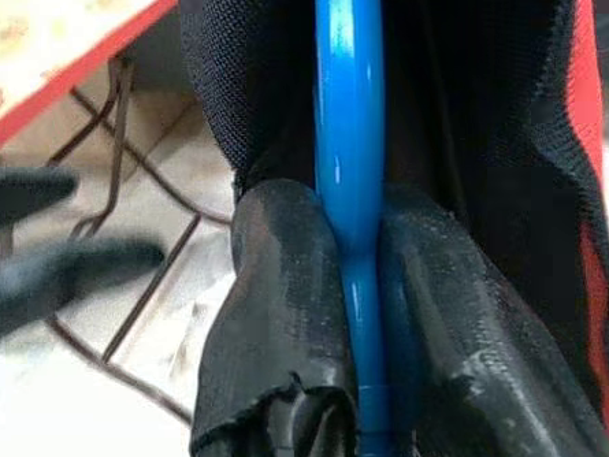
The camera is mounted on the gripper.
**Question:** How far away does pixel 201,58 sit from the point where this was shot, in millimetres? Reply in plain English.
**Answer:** Relative to the camera, pixel 201,58 sits at a depth of 98 mm.

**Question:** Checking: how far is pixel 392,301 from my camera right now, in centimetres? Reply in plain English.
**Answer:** Looking through the camera, pixel 392,301 is about 7.2 cm away.

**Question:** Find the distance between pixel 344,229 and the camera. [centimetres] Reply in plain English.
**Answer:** The depth of pixel 344,229 is 7.8 cm.

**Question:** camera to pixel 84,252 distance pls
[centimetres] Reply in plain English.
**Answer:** The estimated depth of pixel 84,252 from the camera is 19.6 cm.

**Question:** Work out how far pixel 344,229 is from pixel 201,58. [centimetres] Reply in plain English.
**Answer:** The straight-line distance between pixel 344,229 and pixel 201,58 is 4.4 cm.

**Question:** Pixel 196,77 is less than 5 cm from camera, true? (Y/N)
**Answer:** N

